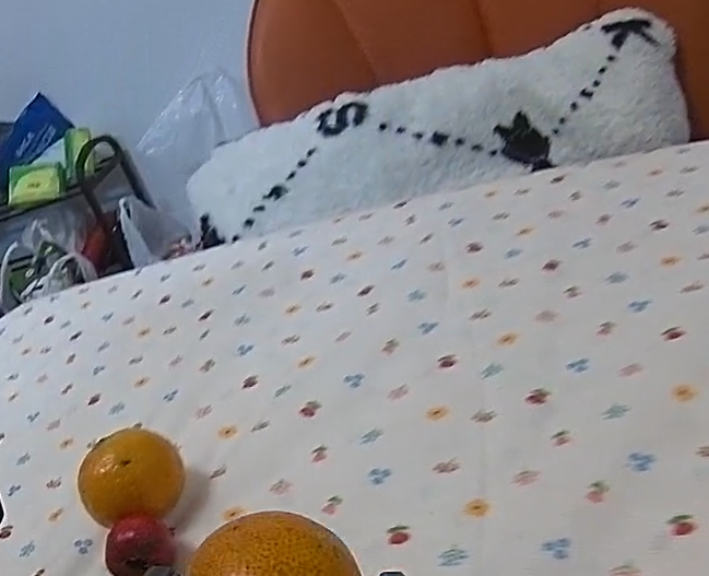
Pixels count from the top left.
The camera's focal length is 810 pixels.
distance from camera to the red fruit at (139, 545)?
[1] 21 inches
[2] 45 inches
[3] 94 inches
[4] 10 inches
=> 4
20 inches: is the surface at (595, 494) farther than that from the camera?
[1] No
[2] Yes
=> 1
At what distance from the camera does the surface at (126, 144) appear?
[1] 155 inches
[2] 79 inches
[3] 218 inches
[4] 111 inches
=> 2
